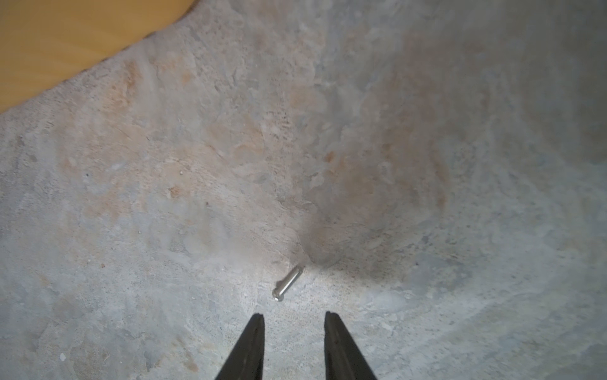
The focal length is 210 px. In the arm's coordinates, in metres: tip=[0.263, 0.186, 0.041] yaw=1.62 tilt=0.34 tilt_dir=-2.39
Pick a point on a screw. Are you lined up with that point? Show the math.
Screw: pixel (283, 285)
Spot straight below the gripper: (307, 283)
Gap right in the picture ≈ -0.015 m
Gap up in the picture ≈ -0.003 m
Picture right, in the arm's axes = (cos(yaw), sin(yaw)) = (cos(1.62), sin(1.62)) = (-0.049, 0.999)
Picture up, in the arm's axes = (-sin(yaw), cos(yaw)) = (-0.999, -0.049)
Move = gap right * picture right + gap up * picture up = -0.015 * (-0.049, 0.999) + (-0.003) * (-0.999, -0.049) = (0.004, -0.015) m
Goal = tip + move = (0.263, 0.186) + (0.004, -0.015) = (0.267, 0.171) m
Distance to move = sqrt(0.004^2 + (-0.015)^2) = 0.016 m
Lined up (within 0.02 m)? 0.016 < 0.02, so yes
